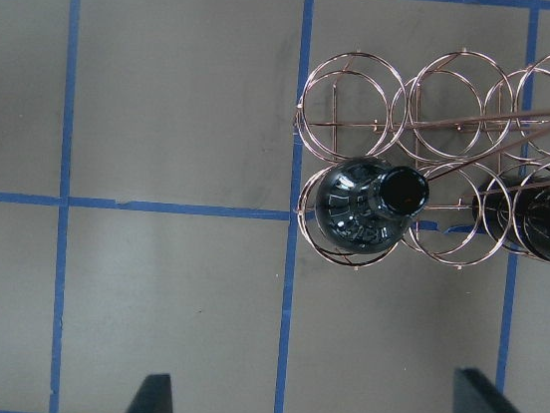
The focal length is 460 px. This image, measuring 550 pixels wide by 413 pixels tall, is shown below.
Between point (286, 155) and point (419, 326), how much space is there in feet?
0.770

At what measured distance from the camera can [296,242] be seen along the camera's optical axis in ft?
1.616

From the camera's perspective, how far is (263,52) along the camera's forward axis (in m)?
0.483

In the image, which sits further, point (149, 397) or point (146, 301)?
point (146, 301)

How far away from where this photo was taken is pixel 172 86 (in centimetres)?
48.6

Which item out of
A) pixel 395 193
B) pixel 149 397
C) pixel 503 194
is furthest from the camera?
pixel 503 194

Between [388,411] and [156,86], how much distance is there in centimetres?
42.9

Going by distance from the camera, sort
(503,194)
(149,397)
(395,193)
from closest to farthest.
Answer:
(149,397)
(395,193)
(503,194)

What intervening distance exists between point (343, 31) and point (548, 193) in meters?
0.257

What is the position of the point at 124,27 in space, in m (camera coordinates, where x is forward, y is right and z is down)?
(0.483, -0.158, -0.187)

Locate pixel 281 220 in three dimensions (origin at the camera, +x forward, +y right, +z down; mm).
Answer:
(492, 7, 15)

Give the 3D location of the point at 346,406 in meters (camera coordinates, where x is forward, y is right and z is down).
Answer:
(0.502, 0.078, 0.218)

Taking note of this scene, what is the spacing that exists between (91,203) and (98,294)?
9.9cm

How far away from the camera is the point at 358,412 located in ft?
1.647

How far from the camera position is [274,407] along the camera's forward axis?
503 mm

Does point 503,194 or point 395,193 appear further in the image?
point 503,194

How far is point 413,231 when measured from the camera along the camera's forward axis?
0.488 m

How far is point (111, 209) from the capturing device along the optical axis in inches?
19.41

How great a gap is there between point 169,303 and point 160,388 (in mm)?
376

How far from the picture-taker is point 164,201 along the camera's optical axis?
0.492 meters

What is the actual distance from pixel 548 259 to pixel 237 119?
0.316 metres

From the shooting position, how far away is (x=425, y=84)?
1.589 ft

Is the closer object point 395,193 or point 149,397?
point 149,397
